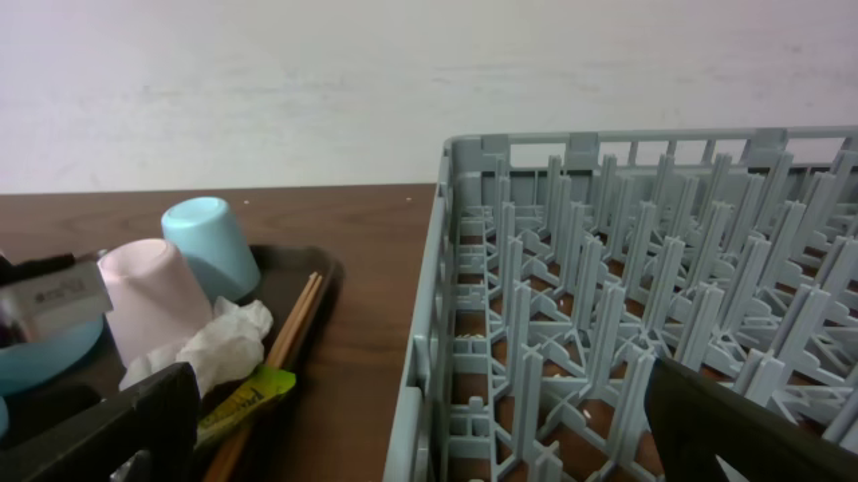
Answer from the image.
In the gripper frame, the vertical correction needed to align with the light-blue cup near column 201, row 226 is 7.1 centimeters down.
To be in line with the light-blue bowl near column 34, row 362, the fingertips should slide 28.1 centimeters to the left.
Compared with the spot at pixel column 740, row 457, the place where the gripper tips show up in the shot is higher.
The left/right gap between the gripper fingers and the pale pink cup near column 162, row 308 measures 19.3 centimeters to the left.
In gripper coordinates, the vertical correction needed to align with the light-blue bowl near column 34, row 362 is 13.7 centimeters down.
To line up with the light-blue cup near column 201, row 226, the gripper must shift left.
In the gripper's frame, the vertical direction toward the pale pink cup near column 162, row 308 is down.
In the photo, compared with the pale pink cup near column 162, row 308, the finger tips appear lower.
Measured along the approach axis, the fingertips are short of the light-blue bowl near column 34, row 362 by 17.0 centimeters.
